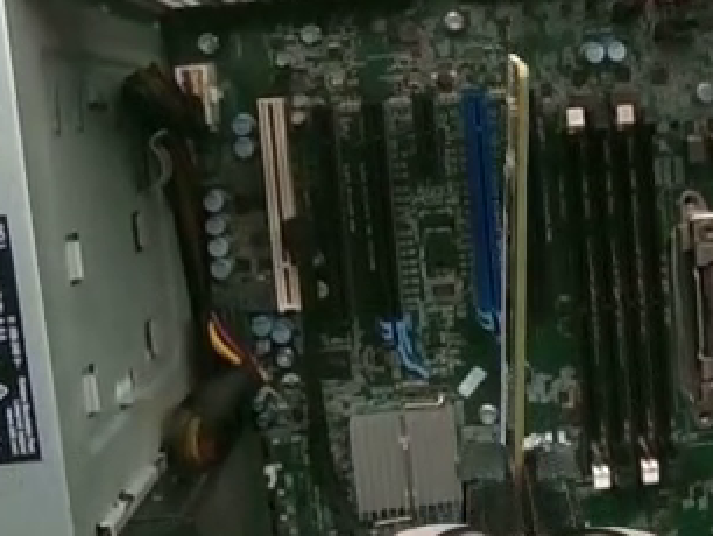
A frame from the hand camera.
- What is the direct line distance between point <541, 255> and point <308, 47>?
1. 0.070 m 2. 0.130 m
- 2
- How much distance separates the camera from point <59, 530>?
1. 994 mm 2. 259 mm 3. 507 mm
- 2
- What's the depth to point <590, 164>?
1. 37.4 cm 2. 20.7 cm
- 1
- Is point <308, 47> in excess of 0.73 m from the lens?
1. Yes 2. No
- 2
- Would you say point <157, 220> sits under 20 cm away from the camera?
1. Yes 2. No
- 2
